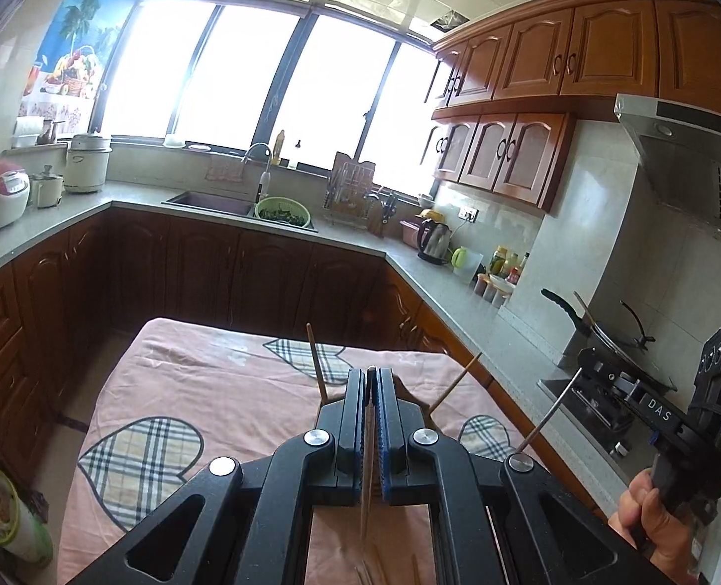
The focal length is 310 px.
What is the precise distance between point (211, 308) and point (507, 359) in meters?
1.486

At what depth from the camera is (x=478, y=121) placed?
5.163ft

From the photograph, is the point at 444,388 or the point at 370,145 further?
the point at 370,145

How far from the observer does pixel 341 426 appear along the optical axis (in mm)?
86

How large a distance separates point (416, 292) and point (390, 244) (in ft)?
2.331

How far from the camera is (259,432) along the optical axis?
1.480 ft

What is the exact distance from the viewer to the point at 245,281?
158.1cm

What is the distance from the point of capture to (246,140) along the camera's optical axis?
2153 millimetres

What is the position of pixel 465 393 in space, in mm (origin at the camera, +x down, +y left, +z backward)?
(254, -264, -713)

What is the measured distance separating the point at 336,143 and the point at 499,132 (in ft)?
4.583

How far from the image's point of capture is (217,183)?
1.973m

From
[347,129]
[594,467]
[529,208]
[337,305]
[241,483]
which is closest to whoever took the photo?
[241,483]

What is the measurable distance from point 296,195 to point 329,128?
66.7cm

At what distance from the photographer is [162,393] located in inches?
17.24

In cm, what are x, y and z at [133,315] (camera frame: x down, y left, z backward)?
(12.8, 134.1, -145.6)

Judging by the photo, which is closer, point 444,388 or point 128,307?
point 444,388

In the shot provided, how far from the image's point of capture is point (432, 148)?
7.121 feet

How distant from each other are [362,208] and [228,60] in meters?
1.734

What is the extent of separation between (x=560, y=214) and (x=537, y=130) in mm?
444

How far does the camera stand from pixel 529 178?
3.913ft

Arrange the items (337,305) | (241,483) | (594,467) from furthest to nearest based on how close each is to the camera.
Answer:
(337,305), (594,467), (241,483)

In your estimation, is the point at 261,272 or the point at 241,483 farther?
the point at 261,272

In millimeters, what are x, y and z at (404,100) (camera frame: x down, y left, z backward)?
(-1696, -377, -2312)
